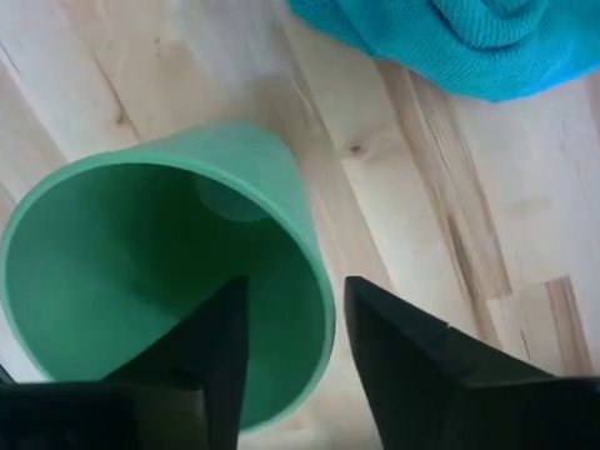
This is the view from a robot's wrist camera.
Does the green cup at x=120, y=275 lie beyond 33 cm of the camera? no
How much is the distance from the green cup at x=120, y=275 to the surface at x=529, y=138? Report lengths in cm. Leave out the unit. 19.1
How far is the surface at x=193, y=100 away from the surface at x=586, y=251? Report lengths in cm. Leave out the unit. 21.6
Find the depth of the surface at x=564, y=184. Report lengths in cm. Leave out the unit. 20.7
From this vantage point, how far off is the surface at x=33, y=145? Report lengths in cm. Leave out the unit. 20.9
